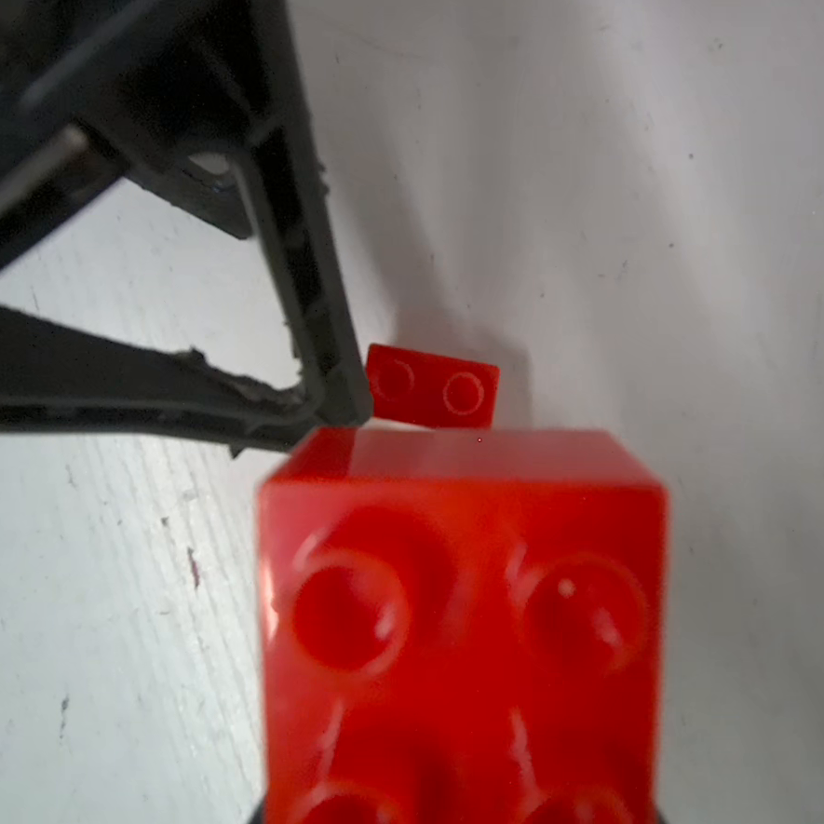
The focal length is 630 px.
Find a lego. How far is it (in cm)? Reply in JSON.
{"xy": [459, 668], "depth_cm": 5.8}
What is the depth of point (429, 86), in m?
0.166
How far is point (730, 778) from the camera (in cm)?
15.8
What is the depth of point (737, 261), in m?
0.164
